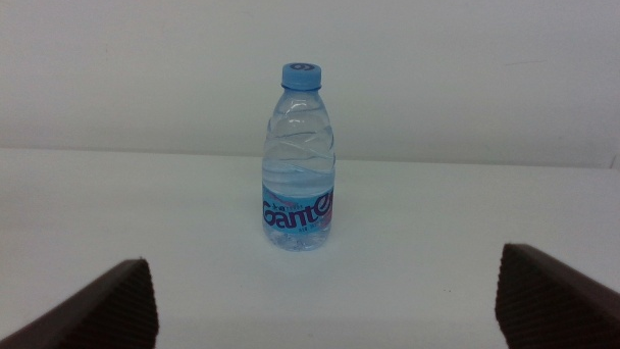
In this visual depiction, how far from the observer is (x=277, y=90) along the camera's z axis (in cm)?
62.6

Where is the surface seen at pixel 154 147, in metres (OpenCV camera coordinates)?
(-0.223, -0.039, 0.664)

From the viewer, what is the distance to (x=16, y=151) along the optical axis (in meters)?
0.598

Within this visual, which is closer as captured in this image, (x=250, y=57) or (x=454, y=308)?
(x=454, y=308)

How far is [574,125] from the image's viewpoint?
0.661 meters

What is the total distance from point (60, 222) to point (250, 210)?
18.6 cm

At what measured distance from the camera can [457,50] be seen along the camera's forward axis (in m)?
0.602

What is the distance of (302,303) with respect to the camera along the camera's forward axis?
379mm

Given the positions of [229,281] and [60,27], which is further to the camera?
[60,27]

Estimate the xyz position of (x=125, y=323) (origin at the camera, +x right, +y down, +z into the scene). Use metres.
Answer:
(-0.041, 0.033, 0.103)

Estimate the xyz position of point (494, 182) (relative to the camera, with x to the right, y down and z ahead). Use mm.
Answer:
(236, 10, 593)

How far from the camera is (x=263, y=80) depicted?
0.618m

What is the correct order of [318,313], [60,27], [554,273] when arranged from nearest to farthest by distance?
1. [554,273]
2. [318,313]
3. [60,27]

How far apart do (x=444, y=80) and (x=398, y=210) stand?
0.214 meters

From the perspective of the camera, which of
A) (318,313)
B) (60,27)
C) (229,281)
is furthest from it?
(60,27)

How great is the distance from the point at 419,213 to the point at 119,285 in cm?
44.5

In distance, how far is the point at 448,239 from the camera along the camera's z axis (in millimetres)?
475

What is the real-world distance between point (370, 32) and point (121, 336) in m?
0.546

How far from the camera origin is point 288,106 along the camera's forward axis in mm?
383

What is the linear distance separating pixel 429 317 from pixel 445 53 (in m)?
0.365

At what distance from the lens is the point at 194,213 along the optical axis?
485 millimetres

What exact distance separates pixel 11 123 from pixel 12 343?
67.3 centimetres
